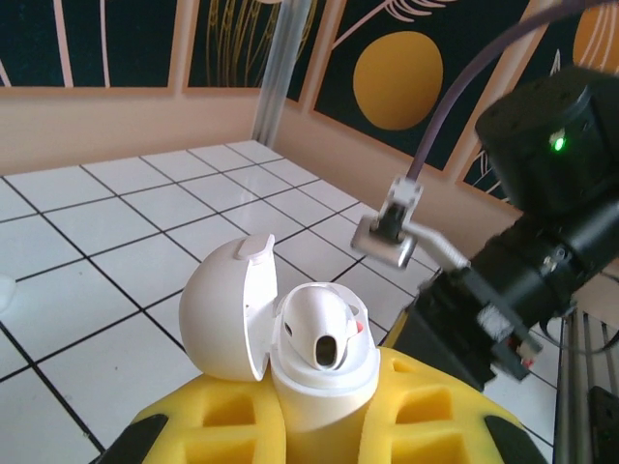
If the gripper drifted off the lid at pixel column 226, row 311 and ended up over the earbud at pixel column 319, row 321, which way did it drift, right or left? right
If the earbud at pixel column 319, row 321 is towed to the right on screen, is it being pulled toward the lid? no
